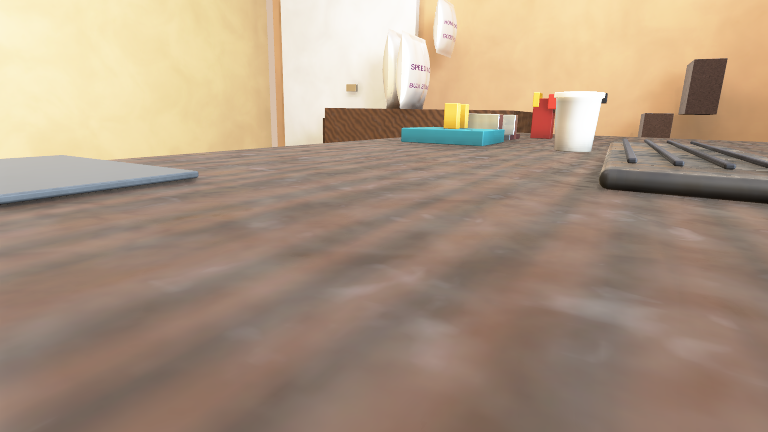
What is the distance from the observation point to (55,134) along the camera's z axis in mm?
2675

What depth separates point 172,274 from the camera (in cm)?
15.1

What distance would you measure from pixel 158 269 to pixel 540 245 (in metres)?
0.162

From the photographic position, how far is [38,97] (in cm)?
257.2

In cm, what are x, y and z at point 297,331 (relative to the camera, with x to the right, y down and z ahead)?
(-2.3, 3.1, 11.4)

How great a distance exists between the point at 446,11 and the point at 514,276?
2950 millimetres

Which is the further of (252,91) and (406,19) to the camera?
(252,91)

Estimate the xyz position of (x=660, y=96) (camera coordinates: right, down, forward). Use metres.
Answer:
(1.740, -0.752, 2.640)

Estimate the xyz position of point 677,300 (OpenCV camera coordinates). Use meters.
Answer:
(0.097, 0.028, 0.139)

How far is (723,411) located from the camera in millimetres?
86

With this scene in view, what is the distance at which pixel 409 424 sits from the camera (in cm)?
8.0

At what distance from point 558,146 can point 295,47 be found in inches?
138.82

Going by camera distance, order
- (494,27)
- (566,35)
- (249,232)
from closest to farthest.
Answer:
1. (249,232)
2. (566,35)
3. (494,27)

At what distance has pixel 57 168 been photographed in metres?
0.353

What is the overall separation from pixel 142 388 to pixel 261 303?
0.144 ft

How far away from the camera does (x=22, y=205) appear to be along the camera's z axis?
0.827ft

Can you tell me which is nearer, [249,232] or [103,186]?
[249,232]

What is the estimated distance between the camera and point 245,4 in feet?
12.626

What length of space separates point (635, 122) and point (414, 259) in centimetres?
309.3

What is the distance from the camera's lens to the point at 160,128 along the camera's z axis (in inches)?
129.36

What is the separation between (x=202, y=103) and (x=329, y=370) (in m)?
3.943

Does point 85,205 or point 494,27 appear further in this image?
point 494,27

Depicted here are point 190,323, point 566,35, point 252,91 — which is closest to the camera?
point 190,323
